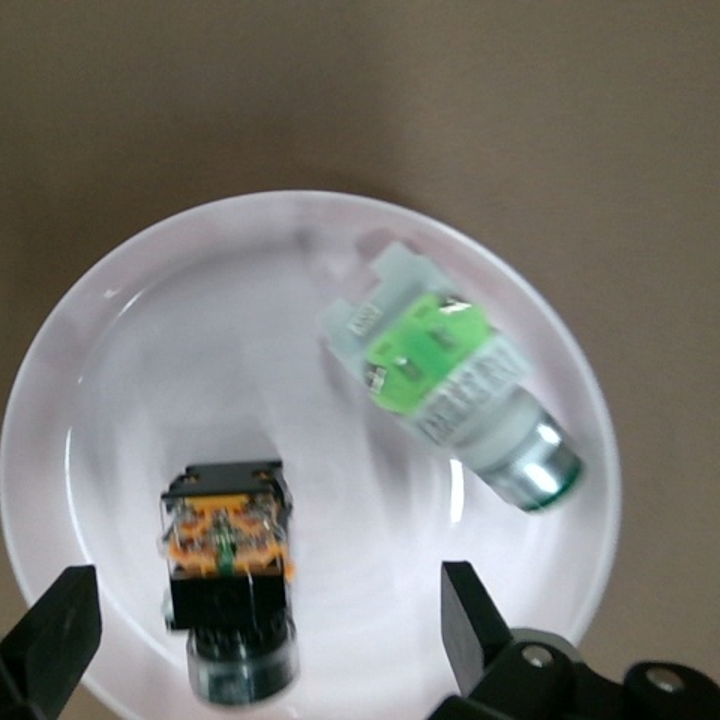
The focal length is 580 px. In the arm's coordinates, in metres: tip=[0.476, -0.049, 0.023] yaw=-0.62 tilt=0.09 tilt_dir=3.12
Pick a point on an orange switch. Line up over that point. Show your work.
Orange switch: at (225, 560)
Where the gripper would land: (270, 572)
Offset right in the image: about -0.012 m
Offset up in the image: about 0.003 m
Image right, in the arm's axes = (cos(yaw), sin(yaw)) = (cos(-0.62), sin(-0.62)) = (0.814, -0.581)
Image up, in the arm's axes = (-sin(yaw), cos(yaw)) = (0.581, 0.814)
Move = offset right * image right + offset up * image up = -0.012 * (0.814, -0.581) + 0.003 * (0.581, 0.814) = (-0.008, 0.009) m
Goal = tip + move = (0.476, -0.049) + (-0.008, 0.009) = (0.468, -0.040) m
Length of the move = sqrt((-0.008)^2 + 0.009^2) = 0.012 m
Lined up already (within 0.02 m)? 0.012 < 0.02, so yes
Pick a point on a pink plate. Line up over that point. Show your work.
Pink plate: at (126, 345)
Where the gripper would land: (270, 572)
Offset right in the image: about -0.046 m
Offset up in the image: about 0.062 m
Image right, in the arm's axes = (cos(yaw), sin(yaw)) = (cos(-0.62), sin(-0.62)) = (0.814, -0.581)
Image up, in the arm's axes = (-sin(yaw), cos(yaw)) = (0.581, 0.814)
Move = offset right * image right + offset up * image up = -0.046 * (0.814, -0.581) + 0.062 * (0.581, 0.814) = (-0.001, 0.077) m
Goal = tip + move = (0.476, -0.049) + (-0.001, 0.077) = (0.475, 0.028) m
Length of the move = sqrt((-0.001)^2 + 0.077^2) = 0.077 m
Lined up already (within 0.02 m)? 0.077 >= 0.02, so no
